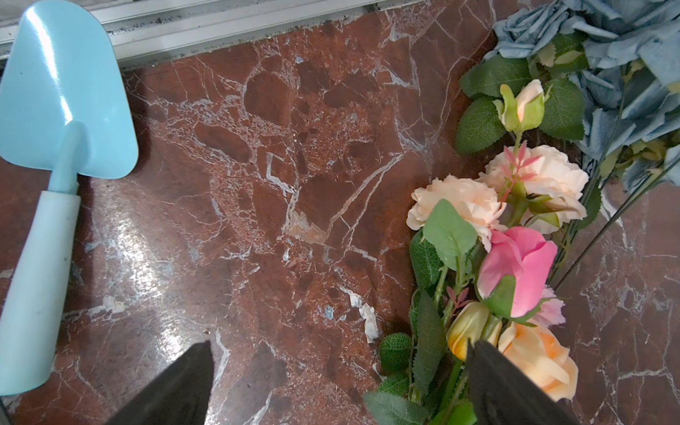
Report the point-to-point distance between point column 593, row 380 and point column 48, row 365. Use centimeters. -> Around 48.3 cm
Looking at this photo, would you say point column 476, row 330 is nearer to the camera than point column 593, row 380? Return a boolean. -> True
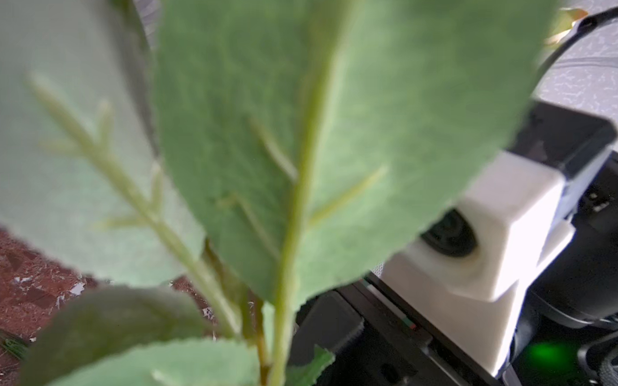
Report the point-to-point distance between point column 575, row 82 and point column 603, row 382. Use centimeters. -> Around 73.5 cm
Looking at this photo, would you say point column 575, row 82 is nearer to the camera than point column 0, row 282? Return a boolean. -> False
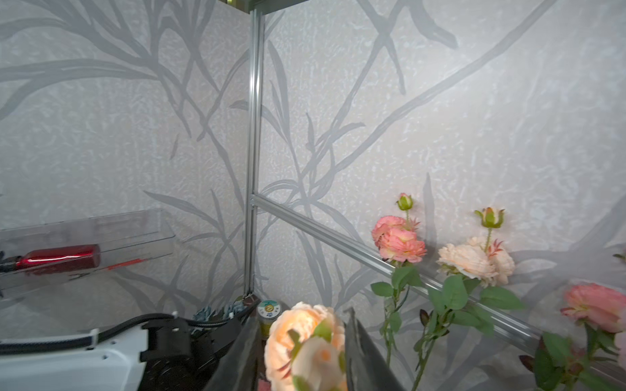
Report the point-to-point distance between point column 253, row 348 and point column 290, row 136. Use centimeters. -> Around 67.3 cm
Looking at this photo, would you say point column 275, row 312 is nearer to the camera than point column 35, row 300? Return a boolean. -> False
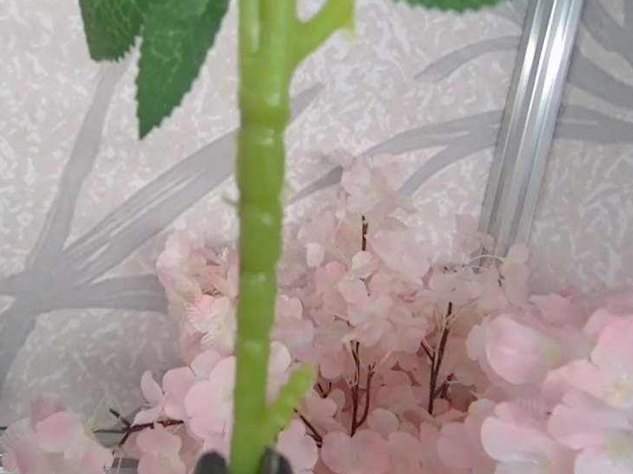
Report the point-to-point distance between point column 443, row 372 and point column 456, row 159. Use centimeters. -> Around 19.3 cm
